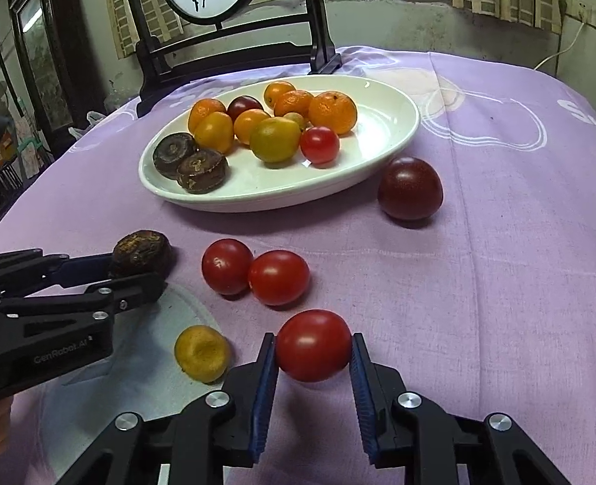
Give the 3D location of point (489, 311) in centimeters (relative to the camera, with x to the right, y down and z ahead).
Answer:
(9.9, 3.5, 13.4)

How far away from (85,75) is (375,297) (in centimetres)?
176.7

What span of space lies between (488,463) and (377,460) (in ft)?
0.092

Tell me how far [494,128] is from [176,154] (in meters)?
0.299

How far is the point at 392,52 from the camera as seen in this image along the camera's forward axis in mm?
438

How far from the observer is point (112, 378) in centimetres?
14.4

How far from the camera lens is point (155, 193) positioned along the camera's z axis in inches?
7.90

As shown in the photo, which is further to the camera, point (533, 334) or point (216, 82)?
point (216, 82)

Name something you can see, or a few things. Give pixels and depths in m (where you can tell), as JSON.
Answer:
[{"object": "white plate", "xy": [363, 159]}, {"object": "small yellow fruit", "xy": [202, 353], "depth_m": 0.127}, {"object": "red tomato", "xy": [313, 345], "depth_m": 0.103}, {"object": "black wooden stand", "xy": [233, 51]}, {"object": "dark purple fruit", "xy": [410, 187], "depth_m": 0.169}]

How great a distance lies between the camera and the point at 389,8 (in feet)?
2.475

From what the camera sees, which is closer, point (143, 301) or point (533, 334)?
point (533, 334)

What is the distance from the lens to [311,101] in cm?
26.5

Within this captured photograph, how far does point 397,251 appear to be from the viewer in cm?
17.4

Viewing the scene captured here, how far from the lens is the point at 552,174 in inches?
7.44

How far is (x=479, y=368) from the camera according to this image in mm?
115

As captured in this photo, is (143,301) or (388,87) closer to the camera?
(143,301)

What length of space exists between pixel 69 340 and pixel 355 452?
12.4 centimetres

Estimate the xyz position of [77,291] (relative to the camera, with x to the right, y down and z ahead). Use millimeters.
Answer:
(-179, 36, 198)
